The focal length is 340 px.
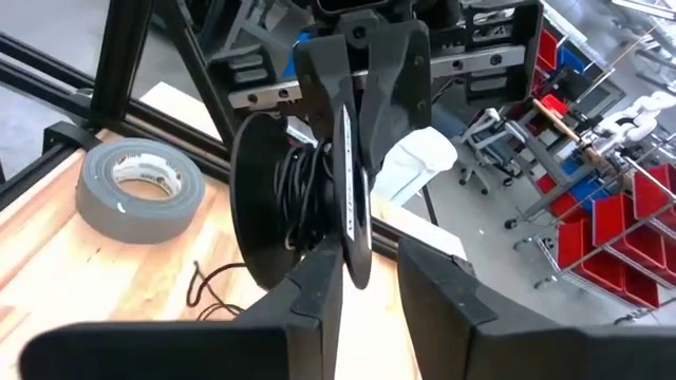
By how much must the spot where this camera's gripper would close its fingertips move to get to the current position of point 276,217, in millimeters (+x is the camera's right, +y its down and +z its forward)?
(-32, -10, 5)

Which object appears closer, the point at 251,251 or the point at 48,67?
the point at 251,251

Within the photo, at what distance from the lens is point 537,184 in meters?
3.411

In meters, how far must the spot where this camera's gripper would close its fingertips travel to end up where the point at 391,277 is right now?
0.528

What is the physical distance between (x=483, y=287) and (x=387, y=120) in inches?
4.00

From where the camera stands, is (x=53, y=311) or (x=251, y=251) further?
(x=53, y=311)

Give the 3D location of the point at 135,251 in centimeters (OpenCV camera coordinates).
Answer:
(-23.6, 6.9, 39.3)

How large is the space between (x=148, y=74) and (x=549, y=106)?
12.187 feet

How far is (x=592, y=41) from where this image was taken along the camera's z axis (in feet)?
13.938

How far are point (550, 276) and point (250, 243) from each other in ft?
10.951

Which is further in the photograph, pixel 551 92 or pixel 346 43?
pixel 551 92

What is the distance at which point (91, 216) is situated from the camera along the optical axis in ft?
1.234

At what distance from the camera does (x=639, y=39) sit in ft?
12.910

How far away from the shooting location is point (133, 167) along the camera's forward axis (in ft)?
1.426

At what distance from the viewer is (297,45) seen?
0.581 feet

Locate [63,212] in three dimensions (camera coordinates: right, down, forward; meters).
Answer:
(-0.309, 0.023, 0.378)

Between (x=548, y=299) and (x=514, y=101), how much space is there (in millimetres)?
3131

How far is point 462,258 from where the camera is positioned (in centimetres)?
79.1

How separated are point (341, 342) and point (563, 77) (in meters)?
4.391

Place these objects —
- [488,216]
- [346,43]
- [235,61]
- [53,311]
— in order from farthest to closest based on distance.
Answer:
[488,216]
[53,311]
[235,61]
[346,43]

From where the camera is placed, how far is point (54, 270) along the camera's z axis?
0.335m

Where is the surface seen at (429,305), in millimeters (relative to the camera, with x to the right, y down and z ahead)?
(20, 26, 77)

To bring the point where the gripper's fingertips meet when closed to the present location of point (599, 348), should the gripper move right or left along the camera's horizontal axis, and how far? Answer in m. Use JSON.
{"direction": "right", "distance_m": 0.017}

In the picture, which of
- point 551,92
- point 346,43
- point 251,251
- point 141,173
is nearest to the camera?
point 251,251

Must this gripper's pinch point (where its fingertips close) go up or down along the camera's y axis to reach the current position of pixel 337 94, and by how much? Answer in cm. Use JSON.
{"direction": "up", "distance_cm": 6.4}

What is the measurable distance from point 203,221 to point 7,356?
23.2cm

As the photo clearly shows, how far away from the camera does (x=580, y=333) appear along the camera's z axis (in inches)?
1.46
